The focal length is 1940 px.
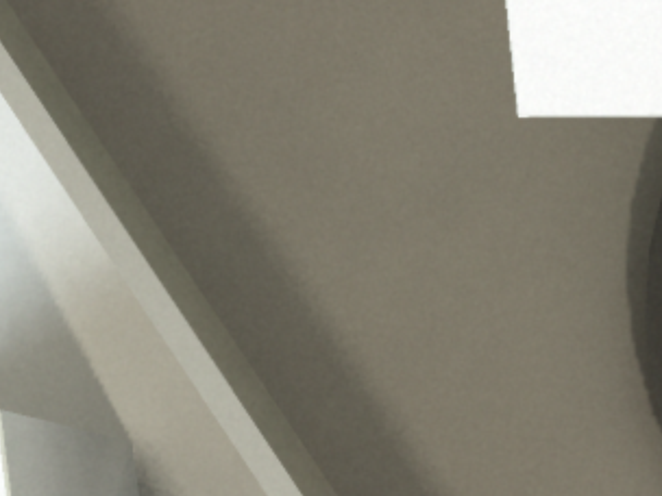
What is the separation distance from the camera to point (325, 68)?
0.532 m

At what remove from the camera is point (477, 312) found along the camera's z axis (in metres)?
0.521

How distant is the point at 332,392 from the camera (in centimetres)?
52.0

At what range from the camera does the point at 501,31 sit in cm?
53.1

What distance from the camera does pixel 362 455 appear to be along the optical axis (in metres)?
0.517

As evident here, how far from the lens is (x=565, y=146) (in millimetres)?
526

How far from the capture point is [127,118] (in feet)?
1.748

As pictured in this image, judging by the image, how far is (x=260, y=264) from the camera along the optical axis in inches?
20.69
